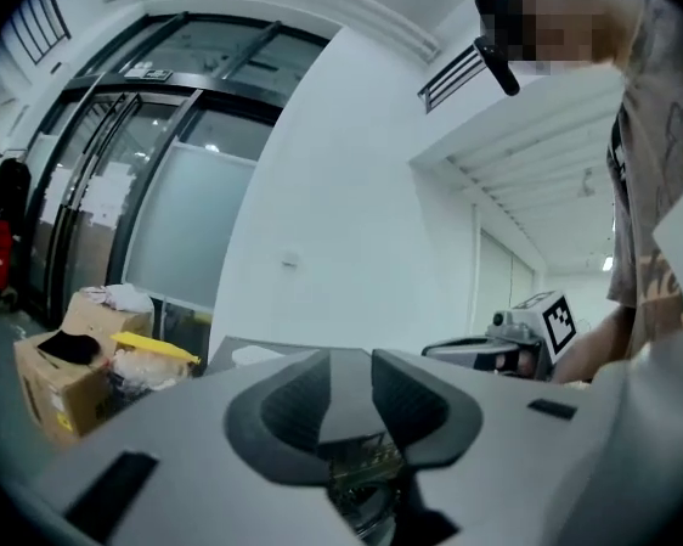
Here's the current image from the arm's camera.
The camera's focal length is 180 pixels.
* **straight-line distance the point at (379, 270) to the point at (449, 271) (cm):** 84
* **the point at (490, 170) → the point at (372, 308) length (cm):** 202
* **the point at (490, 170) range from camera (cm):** 152
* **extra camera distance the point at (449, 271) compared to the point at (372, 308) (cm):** 36
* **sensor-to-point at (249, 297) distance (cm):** 100
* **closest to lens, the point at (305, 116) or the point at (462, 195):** point at (305, 116)
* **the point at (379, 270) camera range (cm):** 131
